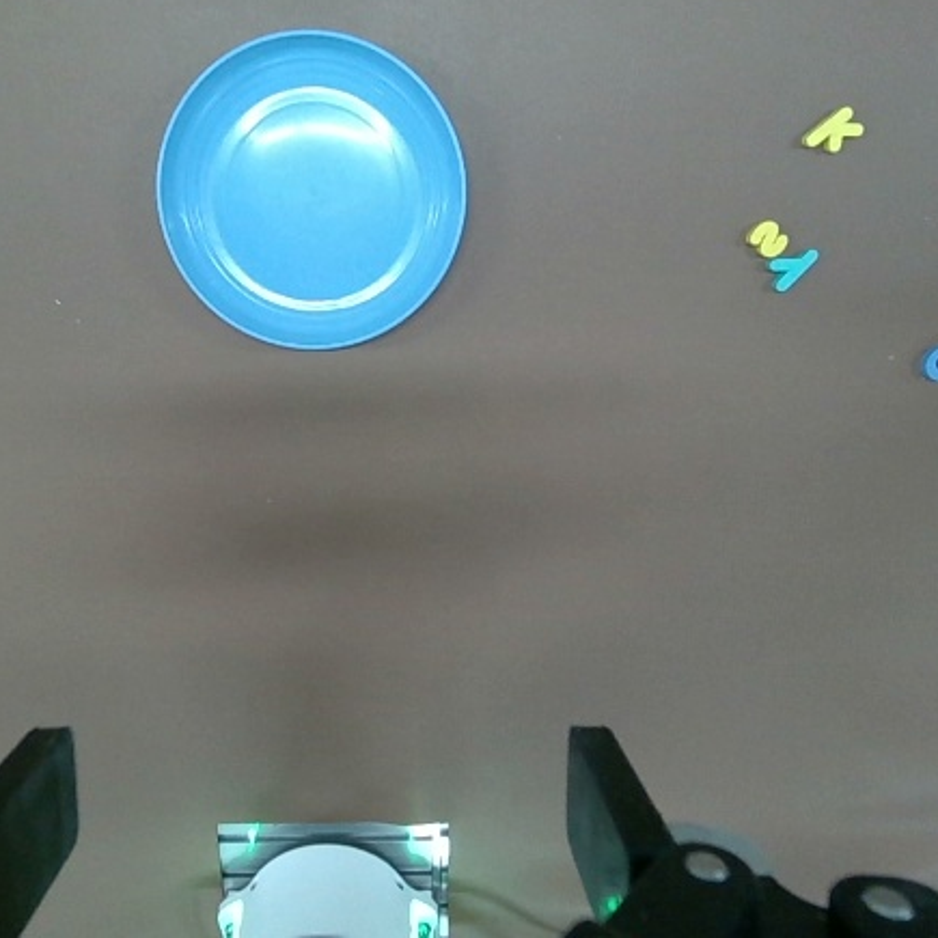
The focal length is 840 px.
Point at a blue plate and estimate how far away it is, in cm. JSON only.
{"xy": [311, 177], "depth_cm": 54.7}
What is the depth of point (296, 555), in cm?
63.2
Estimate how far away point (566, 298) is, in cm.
57.8
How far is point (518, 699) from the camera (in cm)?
66.9
